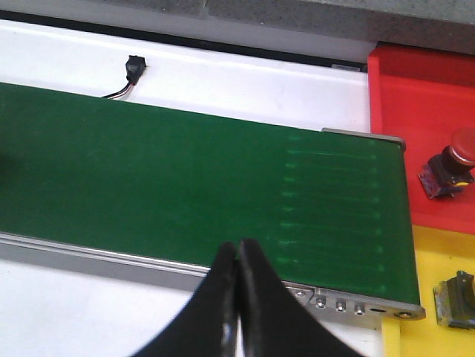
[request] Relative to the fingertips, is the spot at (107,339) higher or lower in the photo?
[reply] Lower
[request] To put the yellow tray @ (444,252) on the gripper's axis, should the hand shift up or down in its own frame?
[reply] Down
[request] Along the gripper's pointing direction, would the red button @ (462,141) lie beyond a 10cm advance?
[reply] Yes
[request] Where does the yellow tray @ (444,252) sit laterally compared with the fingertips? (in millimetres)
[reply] Right by 196mm
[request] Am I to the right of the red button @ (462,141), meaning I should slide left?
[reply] No
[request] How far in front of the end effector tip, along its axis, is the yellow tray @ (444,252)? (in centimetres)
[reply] 20.7cm
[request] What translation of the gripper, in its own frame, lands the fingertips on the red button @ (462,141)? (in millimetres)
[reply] Right by 203mm / down by 23mm / forward by 229mm
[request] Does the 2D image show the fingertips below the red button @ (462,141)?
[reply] Yes
